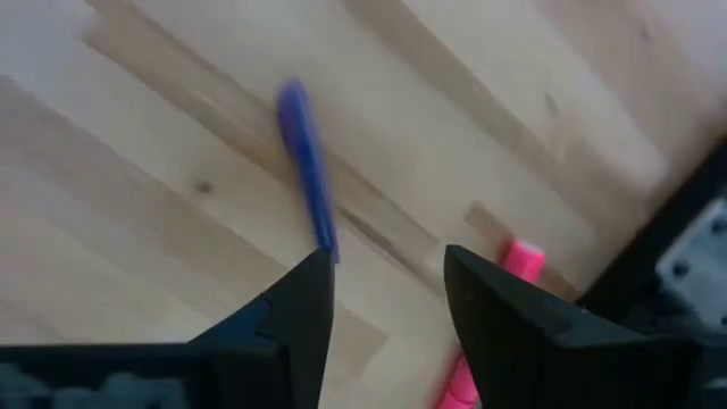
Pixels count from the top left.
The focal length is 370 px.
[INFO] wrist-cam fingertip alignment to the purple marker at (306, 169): left: 0.04 meters, then up: 0.01 meters
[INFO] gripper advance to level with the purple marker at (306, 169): 0.07 meters
